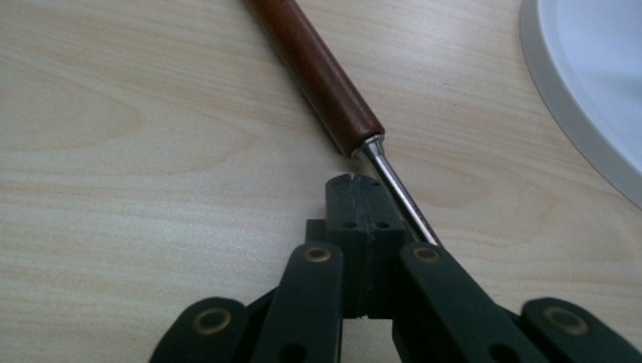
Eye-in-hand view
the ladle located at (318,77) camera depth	129 mm
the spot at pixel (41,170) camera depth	113 mm
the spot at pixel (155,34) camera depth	142 mm
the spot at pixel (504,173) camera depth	141 mm
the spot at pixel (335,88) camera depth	126 mm
